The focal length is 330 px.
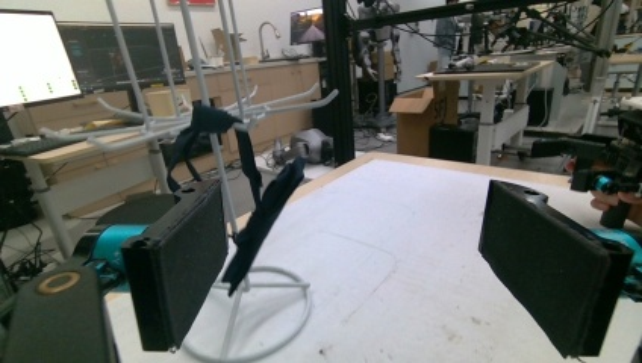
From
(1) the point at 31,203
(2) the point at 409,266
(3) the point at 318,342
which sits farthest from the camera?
(1) the point at 31,203

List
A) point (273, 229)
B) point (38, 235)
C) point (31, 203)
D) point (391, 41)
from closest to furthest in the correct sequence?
point (273, 229), point (38, 235), point (31, 203), point (391, 41)

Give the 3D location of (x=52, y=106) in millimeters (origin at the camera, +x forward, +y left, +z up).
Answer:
(1946, 1602, 440)

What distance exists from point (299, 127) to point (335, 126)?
78.51 inches

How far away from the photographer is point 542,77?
314.2 centimetres

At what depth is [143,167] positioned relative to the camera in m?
1.803

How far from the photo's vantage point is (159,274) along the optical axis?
6.4 centimetres

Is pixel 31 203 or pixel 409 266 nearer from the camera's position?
pixel 409 266

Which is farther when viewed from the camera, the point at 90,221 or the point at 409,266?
the point at 90,221

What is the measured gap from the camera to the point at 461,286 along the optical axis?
1.132 feet

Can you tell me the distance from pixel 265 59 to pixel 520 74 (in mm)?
2440

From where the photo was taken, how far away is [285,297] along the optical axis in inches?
13.86

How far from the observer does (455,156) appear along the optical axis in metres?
2.244

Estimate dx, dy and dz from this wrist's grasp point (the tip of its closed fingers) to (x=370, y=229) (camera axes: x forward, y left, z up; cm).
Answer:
(35.8, -6.1, -6.4)

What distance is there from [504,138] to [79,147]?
235.5cm

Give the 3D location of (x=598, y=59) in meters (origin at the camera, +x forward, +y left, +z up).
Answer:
(1.798, -1.540, 0.666)

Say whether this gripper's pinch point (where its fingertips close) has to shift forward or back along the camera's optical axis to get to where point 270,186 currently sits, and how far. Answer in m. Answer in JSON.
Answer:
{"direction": "forward", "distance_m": 0.117}

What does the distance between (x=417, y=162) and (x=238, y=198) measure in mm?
1648

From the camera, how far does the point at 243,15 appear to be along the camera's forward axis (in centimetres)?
328.8

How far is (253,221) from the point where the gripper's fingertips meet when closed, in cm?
13.7

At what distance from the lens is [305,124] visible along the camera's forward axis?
3.607 meters

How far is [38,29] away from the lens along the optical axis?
4.277ft

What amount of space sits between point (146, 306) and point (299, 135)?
104.20 inches

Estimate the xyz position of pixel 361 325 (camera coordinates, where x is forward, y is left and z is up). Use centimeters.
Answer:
(30.6, -3.9, -13.7)

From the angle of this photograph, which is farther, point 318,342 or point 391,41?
point 391,41

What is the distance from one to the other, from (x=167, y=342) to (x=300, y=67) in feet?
11.844

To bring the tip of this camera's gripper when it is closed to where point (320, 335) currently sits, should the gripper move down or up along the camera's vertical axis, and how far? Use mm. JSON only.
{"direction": "down", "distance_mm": 136}
